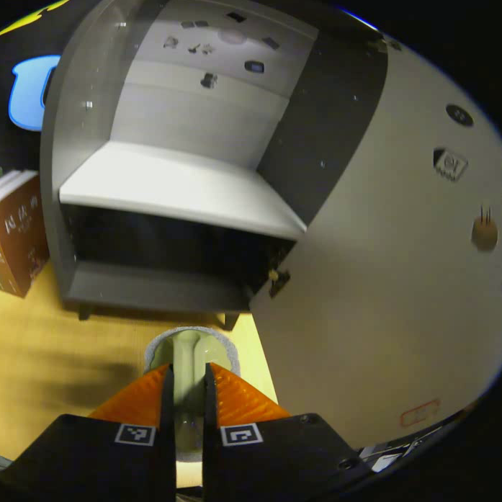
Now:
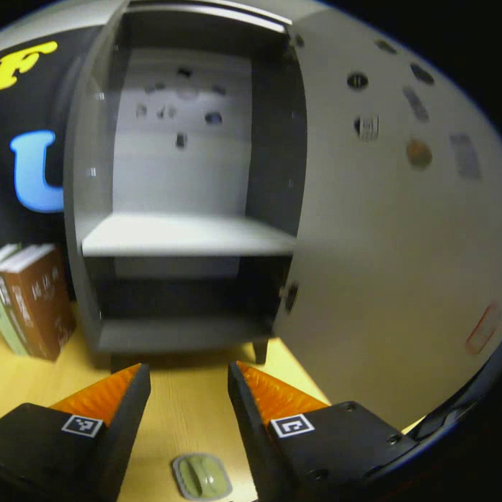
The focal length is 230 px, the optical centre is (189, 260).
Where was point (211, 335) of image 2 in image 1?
[185, 298]
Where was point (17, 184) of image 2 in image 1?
[11, 107]
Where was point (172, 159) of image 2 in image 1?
[192, 96]
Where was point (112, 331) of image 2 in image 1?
[84, 280]
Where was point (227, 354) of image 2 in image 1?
[198, 316]
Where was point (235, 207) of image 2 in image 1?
[247, 160]
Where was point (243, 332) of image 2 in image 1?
[218, 300]
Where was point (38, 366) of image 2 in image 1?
[7, 301]
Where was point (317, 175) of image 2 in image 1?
[359, 171]
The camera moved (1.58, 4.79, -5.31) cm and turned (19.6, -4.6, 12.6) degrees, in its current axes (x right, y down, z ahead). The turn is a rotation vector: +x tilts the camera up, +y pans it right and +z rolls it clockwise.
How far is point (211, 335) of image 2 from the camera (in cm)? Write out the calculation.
Same point in image 1: (185, 298)
Lens distortion: too large to triangulate
Depth ≈ 42.5 cm
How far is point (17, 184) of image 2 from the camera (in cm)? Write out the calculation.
Same point in image 1: (11, 107)
Lens distortion: too large to triangulate
Depth ≈ 57.6 cm
